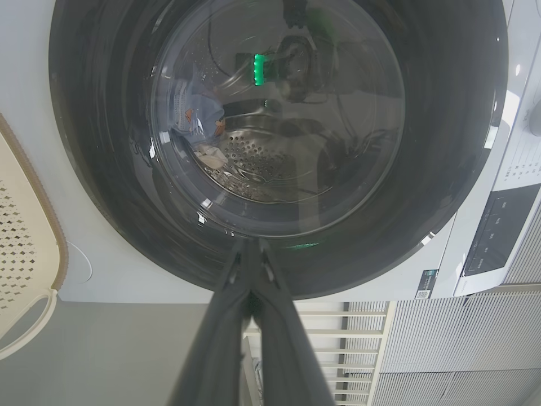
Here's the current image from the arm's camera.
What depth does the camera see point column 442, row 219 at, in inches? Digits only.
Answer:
12.7
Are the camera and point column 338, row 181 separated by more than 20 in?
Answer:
nope
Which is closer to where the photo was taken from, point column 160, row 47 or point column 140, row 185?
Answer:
point column 160, row 47
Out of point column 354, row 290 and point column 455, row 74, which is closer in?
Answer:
point column 455, row 74
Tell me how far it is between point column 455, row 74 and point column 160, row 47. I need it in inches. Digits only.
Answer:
11.6
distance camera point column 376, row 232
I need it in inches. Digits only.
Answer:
13.8
